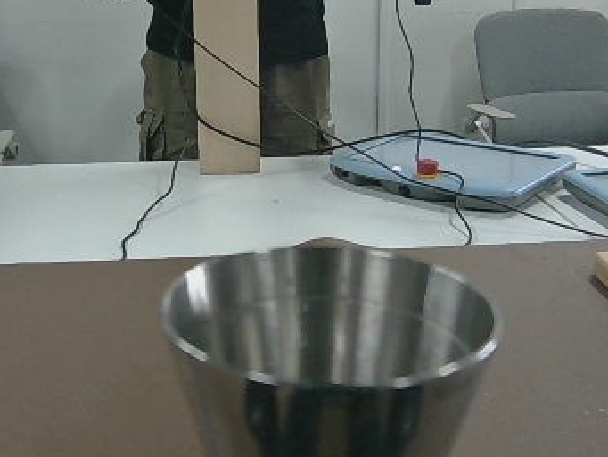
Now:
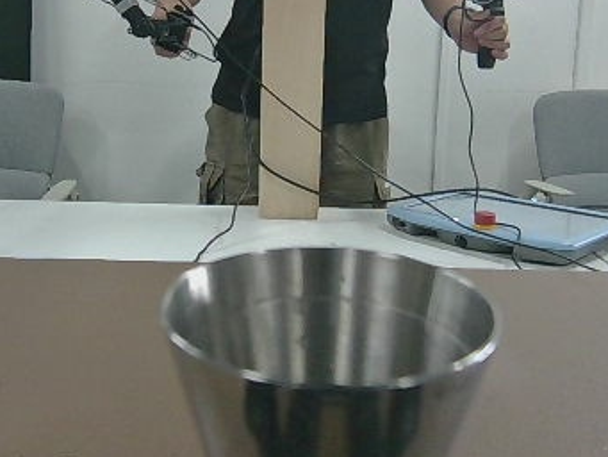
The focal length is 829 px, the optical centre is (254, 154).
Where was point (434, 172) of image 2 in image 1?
[378, 101]
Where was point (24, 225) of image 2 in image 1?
out of view
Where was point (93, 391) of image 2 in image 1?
[13, 447]
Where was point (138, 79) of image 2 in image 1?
[71, 19]
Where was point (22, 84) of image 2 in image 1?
out of view
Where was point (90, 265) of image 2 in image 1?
[14, 271]
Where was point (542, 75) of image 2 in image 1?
out of view
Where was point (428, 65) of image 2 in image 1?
out of view
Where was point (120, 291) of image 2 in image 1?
[45, 305]
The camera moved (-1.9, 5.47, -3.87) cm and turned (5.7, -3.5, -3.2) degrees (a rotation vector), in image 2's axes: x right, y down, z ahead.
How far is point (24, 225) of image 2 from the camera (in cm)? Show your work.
Match in image 1: out of view, so can't triangulate
Estimated depth ≈ 122.3 cm
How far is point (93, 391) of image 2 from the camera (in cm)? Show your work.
Match in image 1: (13, 447)
Lens distortion: small
With the camera's turn undone = (13, 447) rotated by (-5.7, 3.5, 3.2) degrees = (40, 524)
Shift in y = 524 − 391 = 133 px
Pixels from centre = 524 − 154 = 370 px
Depth = (focal length × move down − pixels from centre × move ahead) / shift = (829 × 5.47 − 370 × (-3.87)) / 133 = (4534.63 − (-1431.9)) / 133 = 5966.53 / 133 = 44.9 cm
